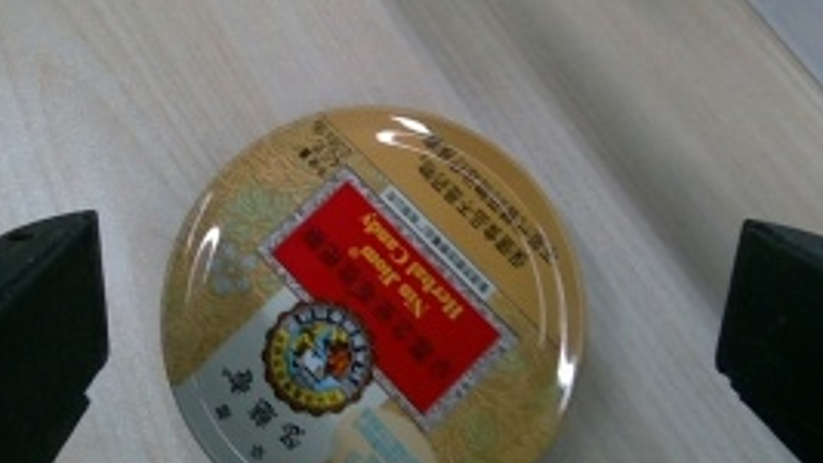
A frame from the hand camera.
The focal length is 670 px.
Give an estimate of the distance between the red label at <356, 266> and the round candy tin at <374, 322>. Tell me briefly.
10 millimeters or so.
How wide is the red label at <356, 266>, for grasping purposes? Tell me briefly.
14 millimeters wide.
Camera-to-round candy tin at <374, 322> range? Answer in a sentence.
The round candy tin at <374, 322> sits about 109 millimeters away.
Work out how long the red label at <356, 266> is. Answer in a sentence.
It measures roughly 36 millimeters.
